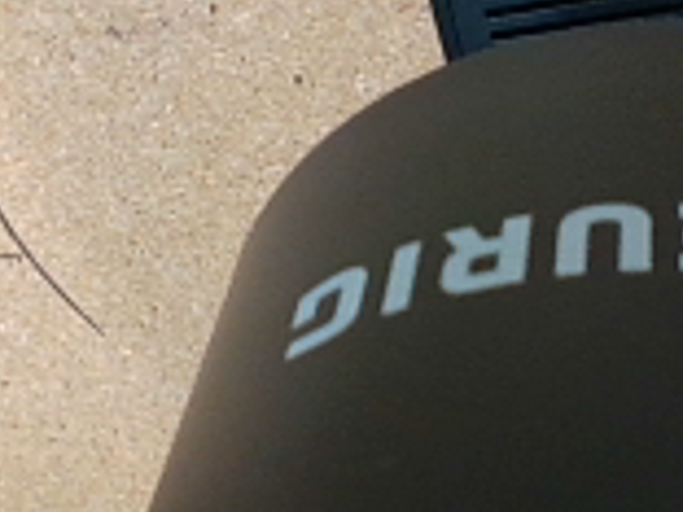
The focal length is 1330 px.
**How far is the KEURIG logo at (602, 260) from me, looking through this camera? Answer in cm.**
About 11.3 cm

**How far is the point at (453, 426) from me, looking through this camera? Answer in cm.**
About 10.3 cm

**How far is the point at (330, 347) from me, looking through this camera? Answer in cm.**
About 12.1 cm

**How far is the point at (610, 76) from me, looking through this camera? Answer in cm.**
About 13.4 cm

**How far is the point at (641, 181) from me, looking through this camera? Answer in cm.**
About 12.0 cm

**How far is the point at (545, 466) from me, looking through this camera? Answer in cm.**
About 9.7 cm

